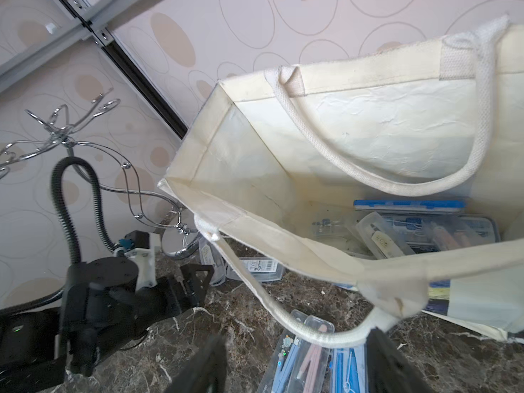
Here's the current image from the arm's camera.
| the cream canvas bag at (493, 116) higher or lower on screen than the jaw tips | higher |
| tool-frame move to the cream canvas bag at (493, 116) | 0.160 meters right, 0.063 meters up, 0.142 meters forward |
